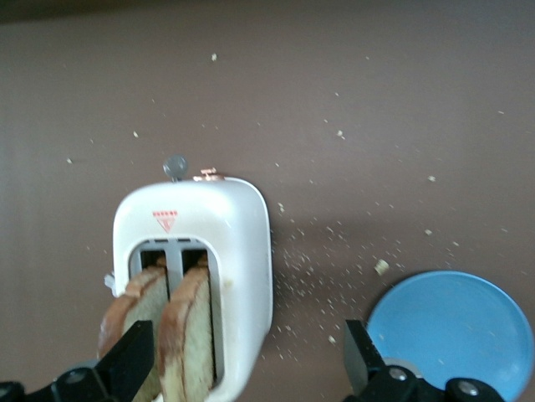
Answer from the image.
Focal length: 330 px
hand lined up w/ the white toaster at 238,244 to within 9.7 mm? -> No
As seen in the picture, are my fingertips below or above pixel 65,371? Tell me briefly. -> In the picture, the fingertips are above pixel 65,371.
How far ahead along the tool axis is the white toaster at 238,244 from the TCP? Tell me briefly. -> The approach-axis offset between the TCP and the white toaster at 238,244 is 13.5 cm.
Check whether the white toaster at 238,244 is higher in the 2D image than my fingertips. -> Yes.
